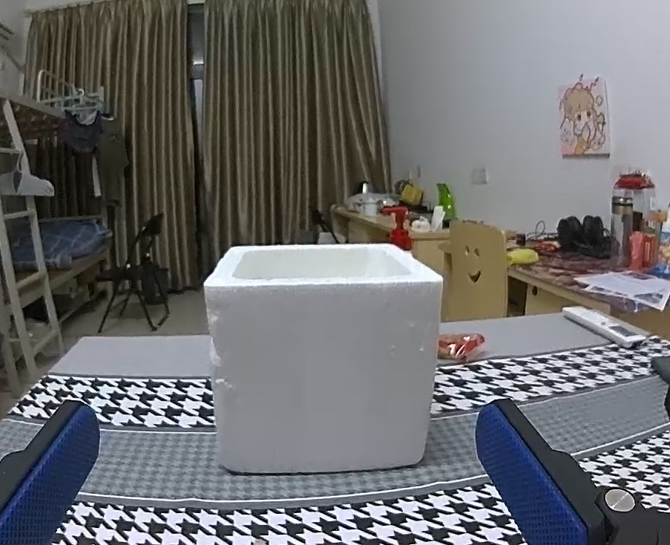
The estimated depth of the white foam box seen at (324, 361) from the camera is 0.33 metres.
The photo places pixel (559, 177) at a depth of 1.79 metres.
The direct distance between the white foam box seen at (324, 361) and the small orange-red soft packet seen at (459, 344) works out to 0.31 metres.
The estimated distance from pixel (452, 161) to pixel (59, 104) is 2.73 metres.
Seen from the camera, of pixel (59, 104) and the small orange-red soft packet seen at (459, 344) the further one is pixel (59, 104).
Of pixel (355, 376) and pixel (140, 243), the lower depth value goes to pixel (355, 376).
